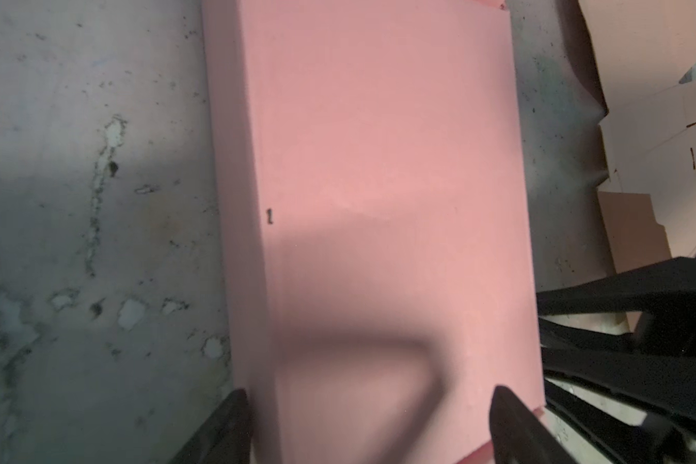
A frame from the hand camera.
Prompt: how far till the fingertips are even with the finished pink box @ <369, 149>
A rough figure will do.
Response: It's 3 cm.

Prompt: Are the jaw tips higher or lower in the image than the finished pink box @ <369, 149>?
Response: In the image, the jaw tips appear lower than the finished pink box @ <369, 149>.

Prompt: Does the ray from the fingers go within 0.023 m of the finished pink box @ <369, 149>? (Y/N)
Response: N.

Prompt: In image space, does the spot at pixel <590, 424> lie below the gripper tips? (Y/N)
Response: Y.

